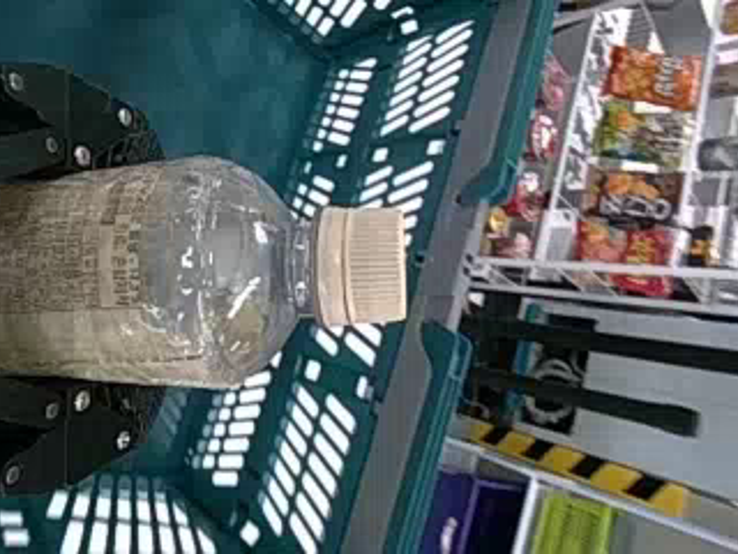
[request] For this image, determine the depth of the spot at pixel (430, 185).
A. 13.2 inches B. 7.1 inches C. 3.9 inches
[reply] A
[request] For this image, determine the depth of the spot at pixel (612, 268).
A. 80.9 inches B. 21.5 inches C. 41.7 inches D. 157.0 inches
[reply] C
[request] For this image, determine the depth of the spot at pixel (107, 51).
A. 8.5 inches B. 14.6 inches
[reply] B
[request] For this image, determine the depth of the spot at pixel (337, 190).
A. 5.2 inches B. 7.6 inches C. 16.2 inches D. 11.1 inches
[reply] C
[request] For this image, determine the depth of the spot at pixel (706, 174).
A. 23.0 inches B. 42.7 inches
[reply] B
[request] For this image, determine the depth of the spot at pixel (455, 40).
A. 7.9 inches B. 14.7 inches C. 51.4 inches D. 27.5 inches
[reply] B
